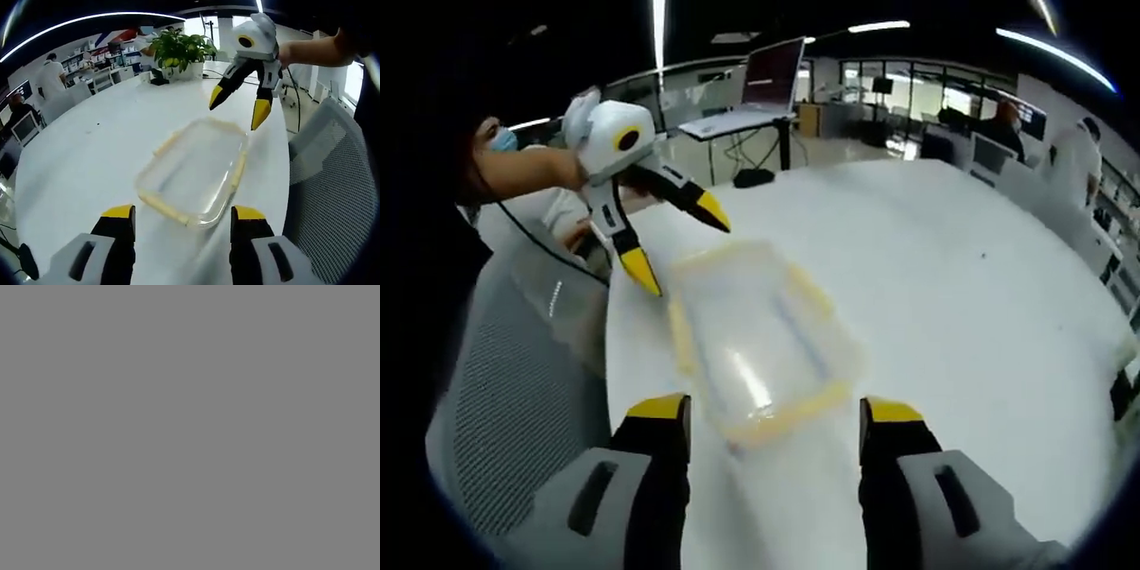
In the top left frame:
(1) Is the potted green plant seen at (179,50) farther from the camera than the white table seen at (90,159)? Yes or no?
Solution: yes
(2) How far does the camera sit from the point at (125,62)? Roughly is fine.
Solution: 375cm
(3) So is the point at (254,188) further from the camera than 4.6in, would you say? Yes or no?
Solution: yes
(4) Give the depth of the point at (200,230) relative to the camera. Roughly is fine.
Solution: 16cm
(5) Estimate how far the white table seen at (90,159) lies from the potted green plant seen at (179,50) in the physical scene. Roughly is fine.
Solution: 69cm
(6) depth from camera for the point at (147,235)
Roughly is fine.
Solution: 15cm
